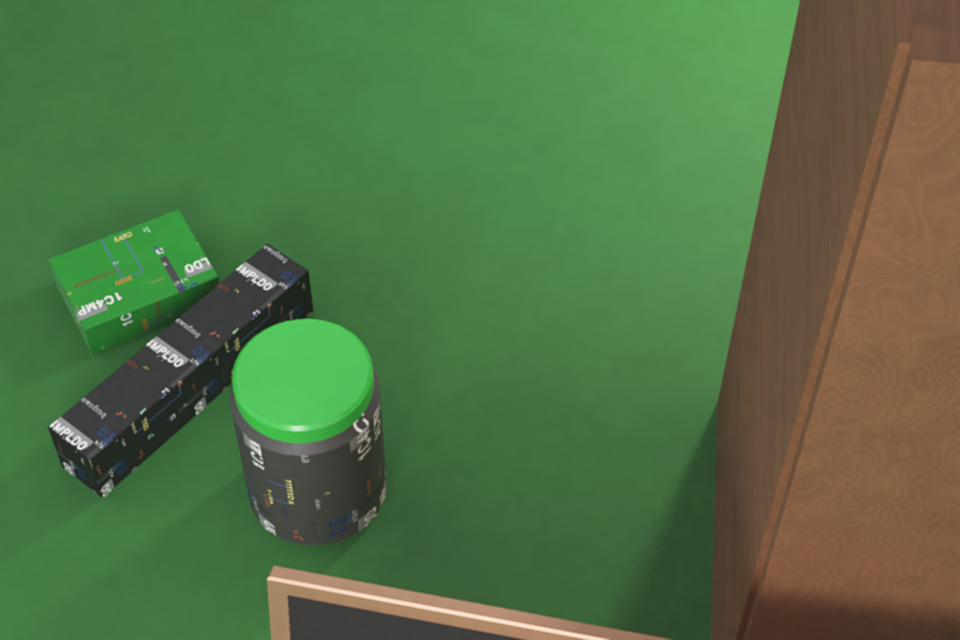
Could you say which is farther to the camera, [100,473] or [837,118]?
[100,473]

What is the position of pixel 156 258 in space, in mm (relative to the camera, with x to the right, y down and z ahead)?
(-208, -40, 1042)

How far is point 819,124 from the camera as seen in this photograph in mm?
645

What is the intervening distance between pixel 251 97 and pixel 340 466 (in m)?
0.392

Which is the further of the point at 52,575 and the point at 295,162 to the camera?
the point at 295,162

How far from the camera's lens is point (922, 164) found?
509 mm

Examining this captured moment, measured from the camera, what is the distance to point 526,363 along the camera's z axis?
1.024 m

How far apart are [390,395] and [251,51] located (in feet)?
1.103

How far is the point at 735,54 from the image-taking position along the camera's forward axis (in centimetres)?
120.6

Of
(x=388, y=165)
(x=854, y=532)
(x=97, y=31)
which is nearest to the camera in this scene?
(x=854, y=532)

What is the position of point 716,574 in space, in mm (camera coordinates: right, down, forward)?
(133, 143, 907)

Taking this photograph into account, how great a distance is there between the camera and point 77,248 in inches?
41.22

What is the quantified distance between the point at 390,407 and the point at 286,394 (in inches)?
5.89

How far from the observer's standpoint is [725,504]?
35.11 inches

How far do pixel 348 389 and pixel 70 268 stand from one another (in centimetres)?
26.8

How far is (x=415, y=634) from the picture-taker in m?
0.699

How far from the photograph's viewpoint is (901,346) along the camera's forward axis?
0.579 m

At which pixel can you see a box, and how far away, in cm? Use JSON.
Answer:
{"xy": [177, 371], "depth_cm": 96.6}
